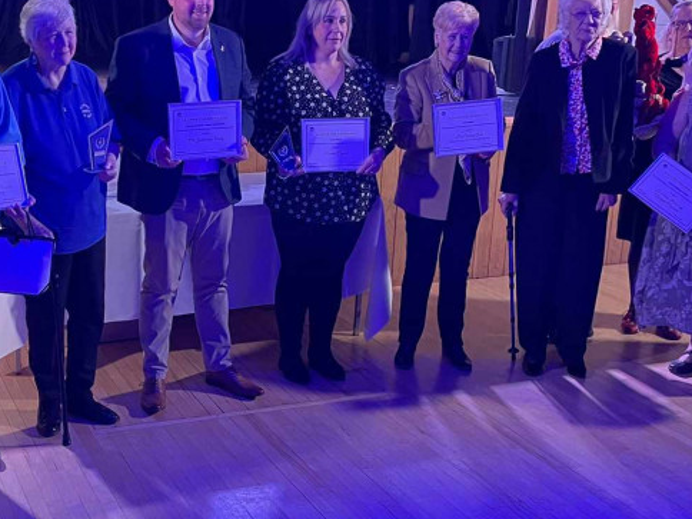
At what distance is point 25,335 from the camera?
10.7 ft

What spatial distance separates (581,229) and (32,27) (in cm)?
199

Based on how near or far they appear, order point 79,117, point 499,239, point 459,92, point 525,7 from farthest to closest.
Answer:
point 525,7, point 499,239, point 459,92, point 79,117

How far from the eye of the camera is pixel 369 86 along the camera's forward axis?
328cm

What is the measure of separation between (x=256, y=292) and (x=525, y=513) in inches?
60.8

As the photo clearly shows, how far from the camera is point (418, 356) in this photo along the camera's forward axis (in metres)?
3.86

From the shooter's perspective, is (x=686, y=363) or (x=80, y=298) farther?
(x=686, y=363)

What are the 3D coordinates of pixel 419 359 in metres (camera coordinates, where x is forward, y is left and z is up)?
(3.82, -0.28, -0.39)

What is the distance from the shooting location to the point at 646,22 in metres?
3.92

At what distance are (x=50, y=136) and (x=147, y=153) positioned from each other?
0.35 meters

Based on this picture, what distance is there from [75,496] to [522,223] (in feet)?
6.11

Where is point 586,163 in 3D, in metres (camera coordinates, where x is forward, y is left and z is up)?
(3.41, -0.79, 0.32)

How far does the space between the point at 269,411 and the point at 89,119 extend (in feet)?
3.80

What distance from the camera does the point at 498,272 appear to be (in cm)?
514

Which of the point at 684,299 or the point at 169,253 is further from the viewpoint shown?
the point at 684,299

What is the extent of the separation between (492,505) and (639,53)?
6.56 ft

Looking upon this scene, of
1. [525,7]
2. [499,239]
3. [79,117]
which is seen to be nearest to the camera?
[79,117]

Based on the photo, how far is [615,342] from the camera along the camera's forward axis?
13.7ft

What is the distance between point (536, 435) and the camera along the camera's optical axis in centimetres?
319

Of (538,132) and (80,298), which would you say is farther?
(538,132)

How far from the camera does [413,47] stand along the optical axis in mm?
7281

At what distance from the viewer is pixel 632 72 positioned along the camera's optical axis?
343 cm

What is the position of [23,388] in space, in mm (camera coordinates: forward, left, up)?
(3325, 1131, -453)
